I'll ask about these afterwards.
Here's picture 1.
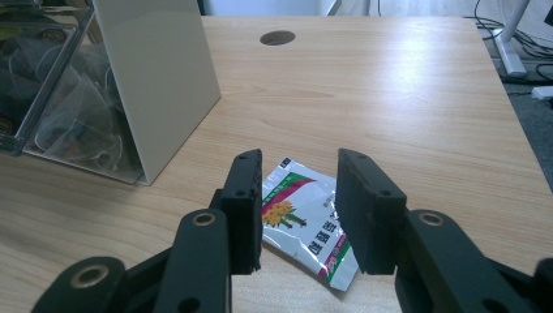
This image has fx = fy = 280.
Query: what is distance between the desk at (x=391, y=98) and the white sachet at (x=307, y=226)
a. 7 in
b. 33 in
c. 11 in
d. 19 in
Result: a. 7 in
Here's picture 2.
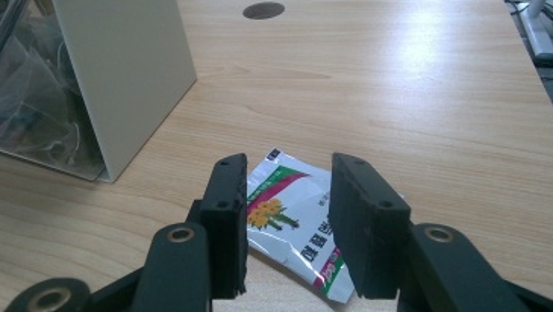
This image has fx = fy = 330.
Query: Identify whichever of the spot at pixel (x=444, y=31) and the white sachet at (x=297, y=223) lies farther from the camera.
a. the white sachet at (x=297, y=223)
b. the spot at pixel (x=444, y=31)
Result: b. the spot at pixel (x=444, y=31)
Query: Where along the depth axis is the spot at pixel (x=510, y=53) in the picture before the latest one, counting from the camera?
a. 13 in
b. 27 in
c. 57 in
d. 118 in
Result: c. 57 in
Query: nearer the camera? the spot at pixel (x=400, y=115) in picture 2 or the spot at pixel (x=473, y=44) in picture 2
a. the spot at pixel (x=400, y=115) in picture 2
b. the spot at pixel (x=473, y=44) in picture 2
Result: a. the spot at pixel (x=400, y=115) in picture 2
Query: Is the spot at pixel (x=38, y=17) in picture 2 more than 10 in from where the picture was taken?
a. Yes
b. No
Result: b. No
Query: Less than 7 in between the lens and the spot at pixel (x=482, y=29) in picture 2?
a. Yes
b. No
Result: b. No
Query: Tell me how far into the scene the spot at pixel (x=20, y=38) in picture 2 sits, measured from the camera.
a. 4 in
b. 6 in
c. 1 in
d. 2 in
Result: b. 6 in
